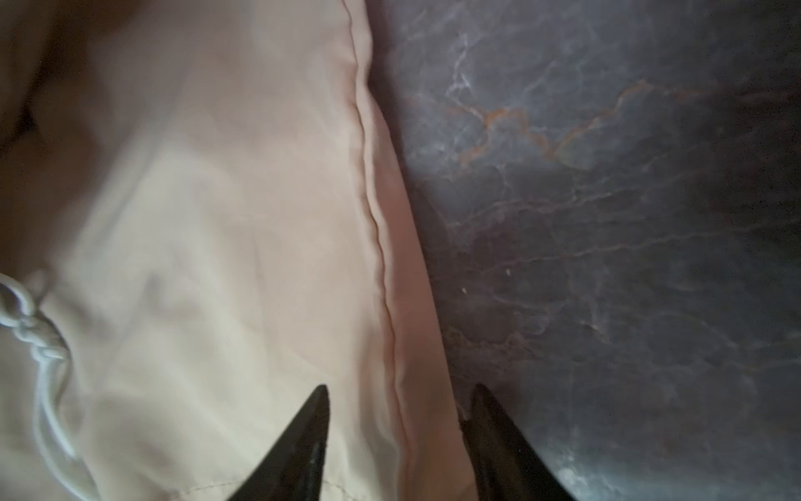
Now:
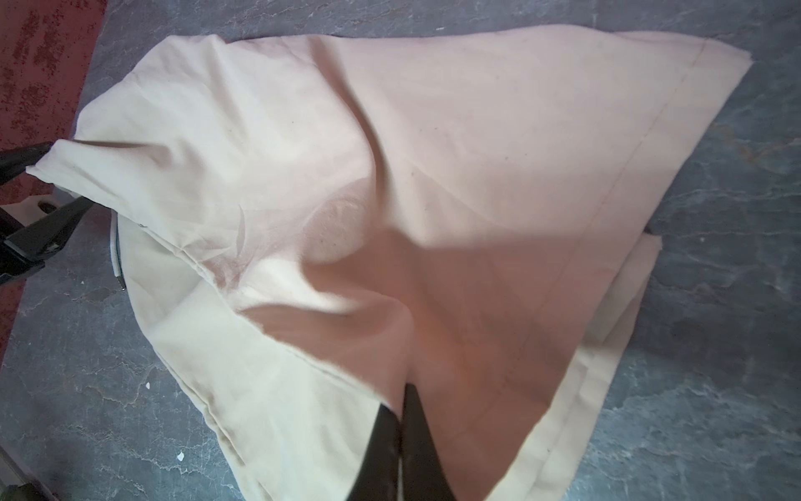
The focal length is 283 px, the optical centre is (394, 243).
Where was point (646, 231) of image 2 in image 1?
[445, 268]
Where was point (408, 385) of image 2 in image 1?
moved
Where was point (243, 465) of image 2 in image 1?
out of view
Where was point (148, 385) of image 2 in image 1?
out of view
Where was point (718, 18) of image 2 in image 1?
out of view
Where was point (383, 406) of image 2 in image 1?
moved
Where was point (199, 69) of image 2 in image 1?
out of view
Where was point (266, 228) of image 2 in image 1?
out of view
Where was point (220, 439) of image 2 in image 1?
out of view
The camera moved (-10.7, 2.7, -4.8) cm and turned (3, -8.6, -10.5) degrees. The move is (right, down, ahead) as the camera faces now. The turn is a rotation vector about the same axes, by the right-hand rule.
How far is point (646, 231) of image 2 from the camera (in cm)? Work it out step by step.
Same point in image 1: (445, 268)
Lens distortion: small
Corrected for the turn = (445, 268) rotated by (-3, 8.6, 10.5) degrees = (484, 298)
Parallax in x = 484 - 646 = -162 px
Pixels from centre = 484 - 394 = 90 px
Depth = (focal length * move right - pixels from centre * move ahead) / parallax = (283 * (-10.7) - 90 * (-4.8)) / (-162) = (-3028.1 - (-432)) / (-162) = -2596.1 / (-162) = 16.0 cm
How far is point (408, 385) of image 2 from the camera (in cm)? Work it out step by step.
Same point in image 1: it moved, so can't triangulate
Estimated depth ≈ 9.3 cm
